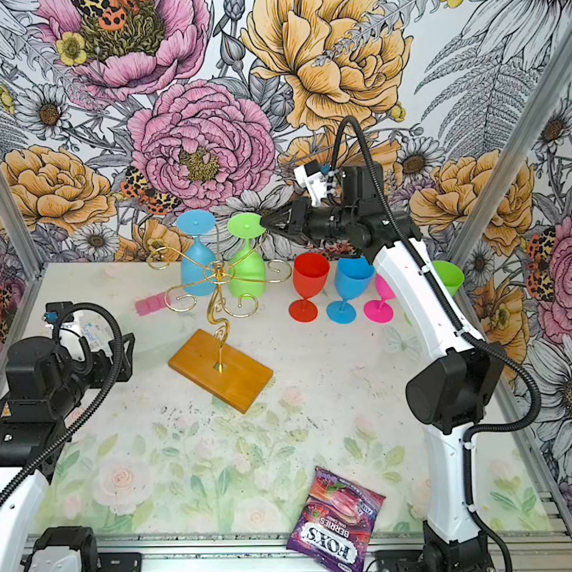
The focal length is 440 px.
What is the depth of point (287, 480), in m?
0.868
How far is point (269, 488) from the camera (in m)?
0.856
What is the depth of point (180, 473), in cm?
87.4
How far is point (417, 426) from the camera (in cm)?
94.4
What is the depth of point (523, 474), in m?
0.889
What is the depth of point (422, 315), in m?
0.598
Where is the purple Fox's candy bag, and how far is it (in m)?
(333, 528), 0.786 m
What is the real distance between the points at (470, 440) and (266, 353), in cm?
52.7
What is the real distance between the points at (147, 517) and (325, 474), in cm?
34.8
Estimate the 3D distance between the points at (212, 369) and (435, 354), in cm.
53.5
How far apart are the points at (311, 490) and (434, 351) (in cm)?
41.0
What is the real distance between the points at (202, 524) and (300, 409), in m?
0.309
